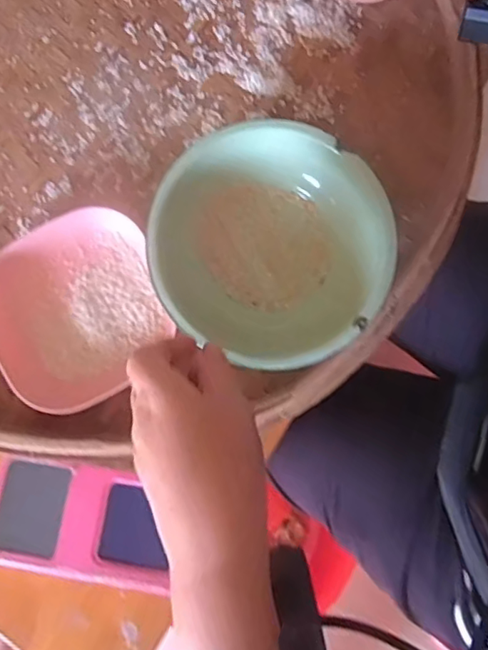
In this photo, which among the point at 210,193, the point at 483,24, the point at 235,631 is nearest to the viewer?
the point at 235,631

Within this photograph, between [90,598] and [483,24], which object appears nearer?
[483,24]

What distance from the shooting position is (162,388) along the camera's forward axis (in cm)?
31.9

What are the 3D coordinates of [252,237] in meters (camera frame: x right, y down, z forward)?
(0.007, -0.081, 0.469)

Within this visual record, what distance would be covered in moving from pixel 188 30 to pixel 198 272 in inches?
9.34

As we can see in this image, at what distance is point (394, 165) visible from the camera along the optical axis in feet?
1.544

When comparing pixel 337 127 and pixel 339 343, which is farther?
pixel 337 127

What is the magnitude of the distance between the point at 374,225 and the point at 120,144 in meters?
0.238

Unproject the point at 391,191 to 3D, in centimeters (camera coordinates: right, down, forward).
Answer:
(13.2, -12.3, 47.0)

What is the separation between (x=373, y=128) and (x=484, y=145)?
3.071ft

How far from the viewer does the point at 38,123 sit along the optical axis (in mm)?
471

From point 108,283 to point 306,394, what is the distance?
7.36 inches

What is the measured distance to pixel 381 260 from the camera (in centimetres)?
42.1

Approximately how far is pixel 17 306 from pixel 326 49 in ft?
1.187

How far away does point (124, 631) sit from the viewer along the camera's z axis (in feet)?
1.576

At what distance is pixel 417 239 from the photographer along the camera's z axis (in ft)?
1.529

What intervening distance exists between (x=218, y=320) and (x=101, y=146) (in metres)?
0.193

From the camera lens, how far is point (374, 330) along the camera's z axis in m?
0.435

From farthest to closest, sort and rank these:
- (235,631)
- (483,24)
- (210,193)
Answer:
(210,193) > (483,24) > (235,631)

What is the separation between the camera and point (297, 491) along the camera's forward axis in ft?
1.868

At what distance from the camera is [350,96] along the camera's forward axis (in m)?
0.471

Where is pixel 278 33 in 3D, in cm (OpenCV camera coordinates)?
(3.4, -28.3, 47.3)

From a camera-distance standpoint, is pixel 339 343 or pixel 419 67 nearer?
pixel 339 343
